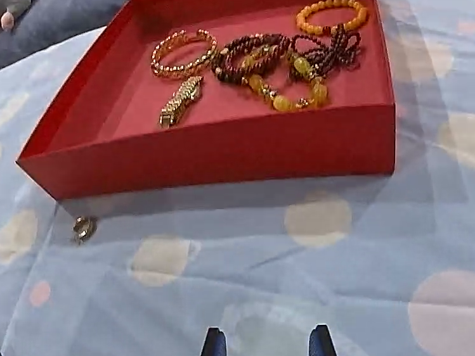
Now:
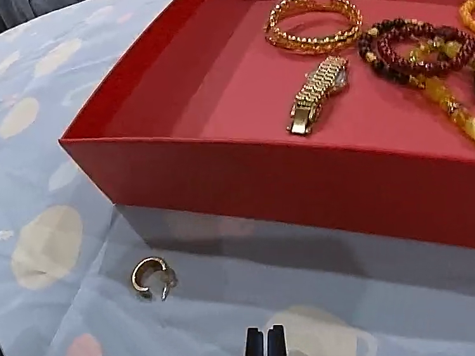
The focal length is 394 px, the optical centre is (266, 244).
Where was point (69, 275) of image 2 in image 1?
[30, 249]
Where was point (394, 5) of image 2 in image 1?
[252, 23]
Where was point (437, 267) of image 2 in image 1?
[242, 195]
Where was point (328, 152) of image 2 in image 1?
[149, 136]
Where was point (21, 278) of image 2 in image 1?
[0, 259]
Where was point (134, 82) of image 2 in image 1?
[61, 118]
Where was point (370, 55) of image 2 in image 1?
[217, 69]
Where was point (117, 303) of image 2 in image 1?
[59, 257]
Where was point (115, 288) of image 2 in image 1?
[59, 249]
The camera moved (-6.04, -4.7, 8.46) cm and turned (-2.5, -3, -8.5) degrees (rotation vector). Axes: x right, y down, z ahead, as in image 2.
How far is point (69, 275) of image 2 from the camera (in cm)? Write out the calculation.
Same point in image 1: (30, 249)
Lens distortion: too large to triangulate
Depth by eye ≈ 17.4 cm
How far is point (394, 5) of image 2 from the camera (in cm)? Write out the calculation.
Same point in image 1: (252, 23)
Lens distortion: too large to triangulate
Depth by eye ≈ 23.5 cm
